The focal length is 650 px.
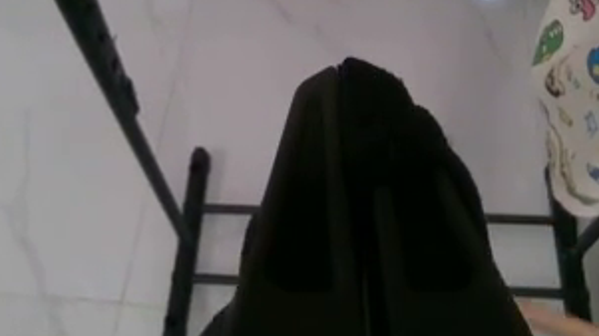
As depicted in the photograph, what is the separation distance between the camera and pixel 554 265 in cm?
124.6

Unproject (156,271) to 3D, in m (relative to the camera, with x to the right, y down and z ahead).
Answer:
(-0.273, 0.197, 1.265)

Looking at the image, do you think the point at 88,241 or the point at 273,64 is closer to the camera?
the point at 88,241

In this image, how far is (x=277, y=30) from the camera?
1525mm

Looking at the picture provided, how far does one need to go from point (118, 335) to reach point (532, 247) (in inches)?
31.30

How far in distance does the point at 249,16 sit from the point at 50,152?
1.820 feet

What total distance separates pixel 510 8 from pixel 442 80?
0.278 metres

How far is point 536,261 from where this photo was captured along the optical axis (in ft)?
4.115

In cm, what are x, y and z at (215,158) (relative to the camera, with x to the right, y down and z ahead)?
(-17.4, -2.3, 137.4)

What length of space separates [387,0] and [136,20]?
2.018 feet

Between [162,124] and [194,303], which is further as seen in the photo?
[162,124]

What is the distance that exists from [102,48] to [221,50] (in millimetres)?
783

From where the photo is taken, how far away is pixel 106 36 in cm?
73.8

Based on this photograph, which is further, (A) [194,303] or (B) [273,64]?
(B) [273,64]

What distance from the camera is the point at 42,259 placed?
128.1 cm

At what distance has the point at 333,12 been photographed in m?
1.546

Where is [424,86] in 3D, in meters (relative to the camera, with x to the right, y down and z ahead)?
(0.281, -0.183, 1.437)

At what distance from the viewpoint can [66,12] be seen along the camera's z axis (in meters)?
0.672

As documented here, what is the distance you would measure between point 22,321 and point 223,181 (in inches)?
18.07

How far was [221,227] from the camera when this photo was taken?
129.9 centimetres

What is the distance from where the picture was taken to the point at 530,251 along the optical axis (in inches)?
49.85
